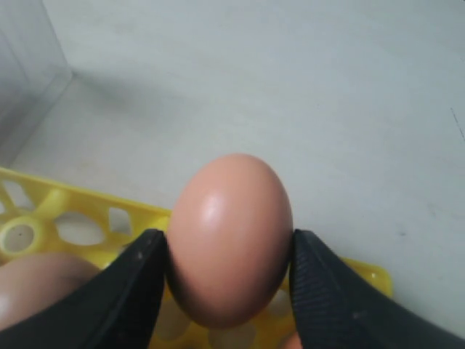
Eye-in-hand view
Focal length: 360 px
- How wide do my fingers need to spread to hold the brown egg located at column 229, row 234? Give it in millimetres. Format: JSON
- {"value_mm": 38}
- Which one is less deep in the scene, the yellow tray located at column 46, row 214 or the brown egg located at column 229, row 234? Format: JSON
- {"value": "brown egg"}
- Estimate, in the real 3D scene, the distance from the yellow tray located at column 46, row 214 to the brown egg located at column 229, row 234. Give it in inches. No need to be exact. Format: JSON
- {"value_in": 3}
